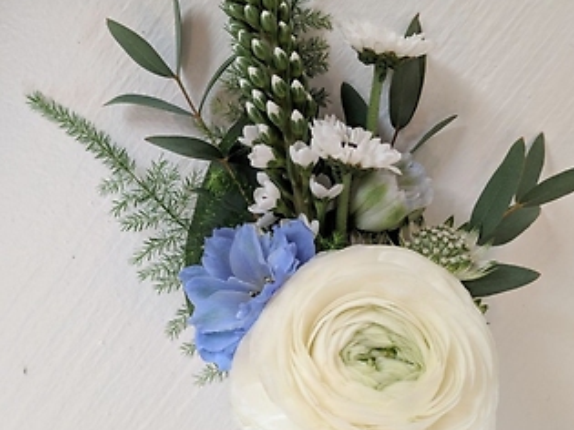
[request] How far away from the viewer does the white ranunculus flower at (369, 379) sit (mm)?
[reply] Estimated at 174 millimeters.
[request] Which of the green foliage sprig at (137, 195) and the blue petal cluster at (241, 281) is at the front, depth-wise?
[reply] The nearer one is the blue petal cluster.
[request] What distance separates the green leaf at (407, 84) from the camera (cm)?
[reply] I'd estimate 21 centimeters.
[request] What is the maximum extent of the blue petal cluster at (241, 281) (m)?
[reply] Around 0.03 meters long.
